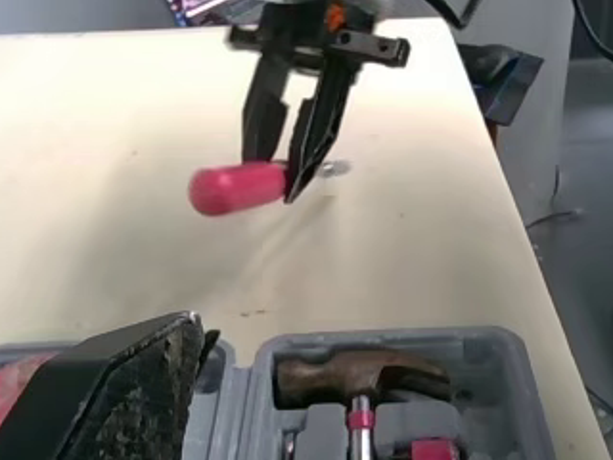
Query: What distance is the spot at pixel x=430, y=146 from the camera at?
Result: About 51.7 centimetres from the camera.
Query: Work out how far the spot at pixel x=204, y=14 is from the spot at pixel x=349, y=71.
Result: Close to 70.6 centimetres.
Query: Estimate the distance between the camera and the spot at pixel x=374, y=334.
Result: It's about 33.3 centimetres away.
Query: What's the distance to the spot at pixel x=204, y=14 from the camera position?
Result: 103.8 centimetres, roughly.
